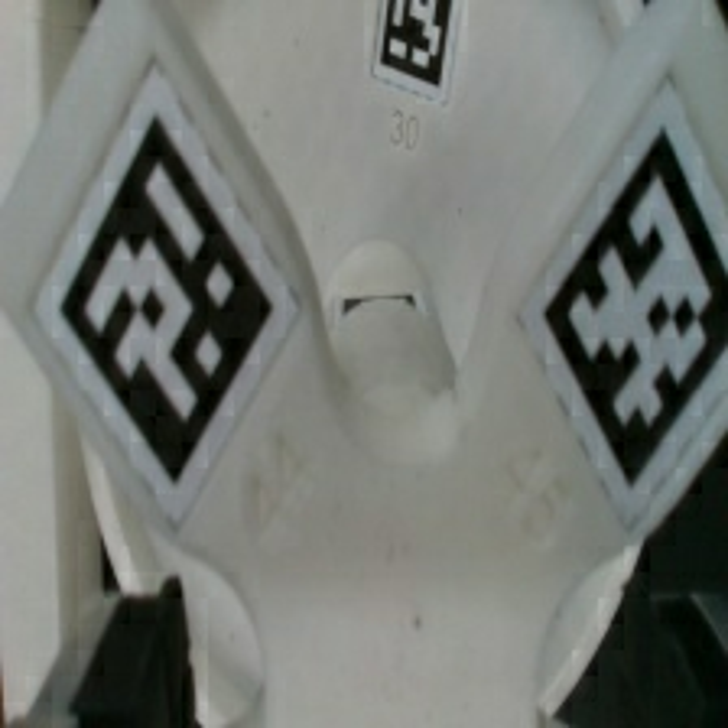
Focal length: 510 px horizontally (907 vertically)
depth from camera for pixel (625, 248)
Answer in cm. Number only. 6.9
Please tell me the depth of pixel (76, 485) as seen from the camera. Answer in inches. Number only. 7.0
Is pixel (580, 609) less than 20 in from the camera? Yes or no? yes
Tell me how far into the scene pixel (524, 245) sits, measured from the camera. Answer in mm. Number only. 71
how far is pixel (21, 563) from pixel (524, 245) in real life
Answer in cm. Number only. 17.5
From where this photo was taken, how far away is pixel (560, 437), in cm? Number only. 7.4
